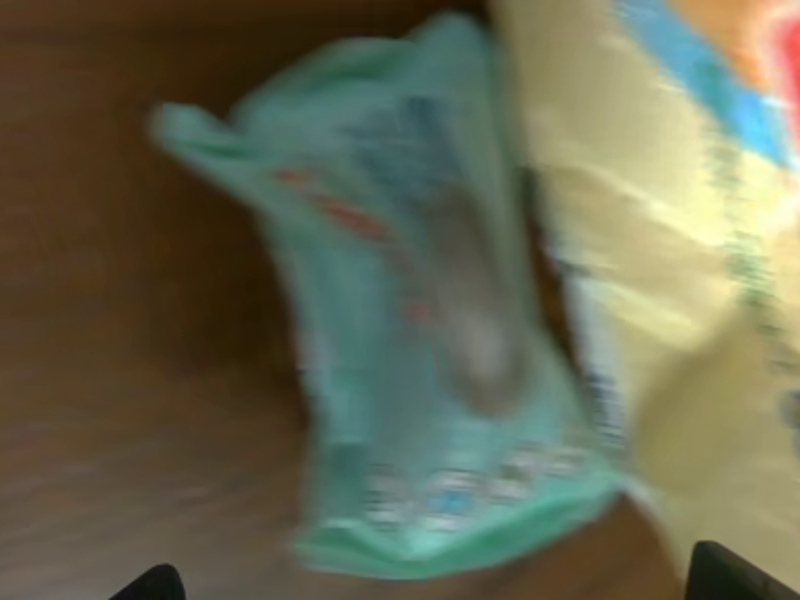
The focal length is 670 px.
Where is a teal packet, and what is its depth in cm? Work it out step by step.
Position in the image: (460, 462)
Endpoints: (310, 56), (486, 565)
Size in the image = sqrt((486 - 310)^2 + (565 - 56)^2) = 539 px
Physical size ≈ 11.3 cm
Distance = focal length * physical size / size in the image = 670 * 11.3 / 539 = 14.0 cm
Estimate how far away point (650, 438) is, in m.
0.170
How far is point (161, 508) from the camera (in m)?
0.152
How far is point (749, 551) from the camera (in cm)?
14.9
